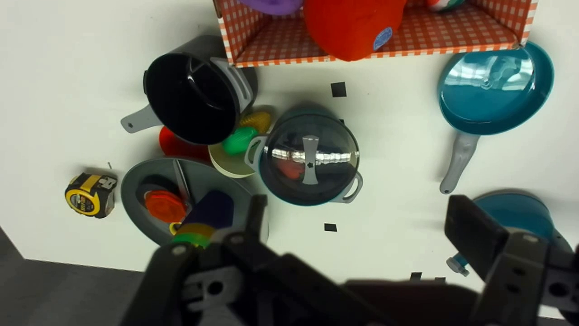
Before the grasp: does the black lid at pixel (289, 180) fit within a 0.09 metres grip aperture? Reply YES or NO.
NO
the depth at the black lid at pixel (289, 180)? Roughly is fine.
42 centimetres from the camera.
